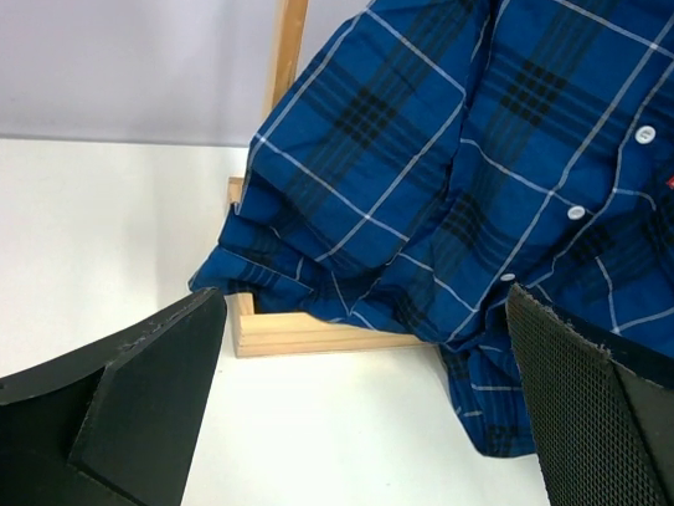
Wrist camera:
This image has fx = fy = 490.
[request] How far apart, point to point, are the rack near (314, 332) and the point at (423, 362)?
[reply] ~5.3 inches
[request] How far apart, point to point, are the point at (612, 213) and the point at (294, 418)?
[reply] ~12.8 inches
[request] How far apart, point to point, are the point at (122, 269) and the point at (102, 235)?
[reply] ~2.4 inches
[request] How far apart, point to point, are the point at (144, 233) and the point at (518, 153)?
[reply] ~17.5 inches
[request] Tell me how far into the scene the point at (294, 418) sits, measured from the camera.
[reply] ~18.1 inches
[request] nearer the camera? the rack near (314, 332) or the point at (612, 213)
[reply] the point at (612, 213)
